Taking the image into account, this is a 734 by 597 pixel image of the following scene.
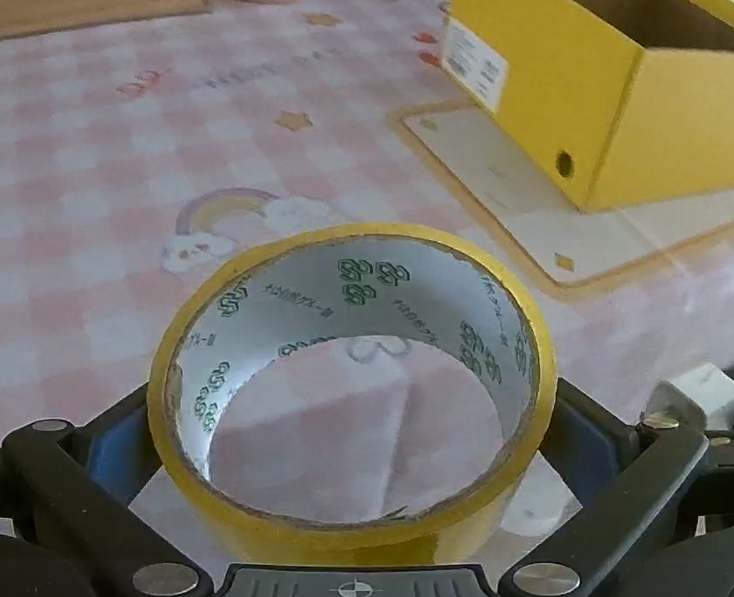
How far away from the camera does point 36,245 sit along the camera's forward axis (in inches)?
12.78

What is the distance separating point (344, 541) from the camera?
0.344ft

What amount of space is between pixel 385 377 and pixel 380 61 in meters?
0.335

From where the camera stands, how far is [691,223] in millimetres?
417

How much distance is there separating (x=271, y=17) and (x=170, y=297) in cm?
37.8

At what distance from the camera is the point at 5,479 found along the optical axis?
0.278 feet

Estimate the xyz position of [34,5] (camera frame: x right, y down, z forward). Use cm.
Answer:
(-30.4, -25.8, 49.1)

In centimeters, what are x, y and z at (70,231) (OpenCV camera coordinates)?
(-16.6, -3.5, 33.7)

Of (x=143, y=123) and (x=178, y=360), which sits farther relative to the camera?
(x=143, y=123)

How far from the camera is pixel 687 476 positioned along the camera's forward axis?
0.082 meters

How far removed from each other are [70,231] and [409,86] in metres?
0.295

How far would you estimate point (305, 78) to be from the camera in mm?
495

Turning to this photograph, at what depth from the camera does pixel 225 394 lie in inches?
6.24

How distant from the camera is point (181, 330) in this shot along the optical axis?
0.451 feet

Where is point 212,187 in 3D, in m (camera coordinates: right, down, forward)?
(-0.092, -0.065, 0.378)

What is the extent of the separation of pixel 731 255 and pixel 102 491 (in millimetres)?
432

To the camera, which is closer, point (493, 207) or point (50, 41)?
point (493, 207)

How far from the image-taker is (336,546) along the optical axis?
0.105 meters

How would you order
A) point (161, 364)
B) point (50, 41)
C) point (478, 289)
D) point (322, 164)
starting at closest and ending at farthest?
1. point (161, 364)
2. point (478, 289)
3. point (322, 164)
4. point (50, 41)

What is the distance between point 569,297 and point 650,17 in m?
0.394

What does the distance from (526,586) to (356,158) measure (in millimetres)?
378

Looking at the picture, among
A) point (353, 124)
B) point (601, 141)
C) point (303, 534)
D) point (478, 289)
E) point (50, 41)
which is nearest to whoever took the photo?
point (303, 534)
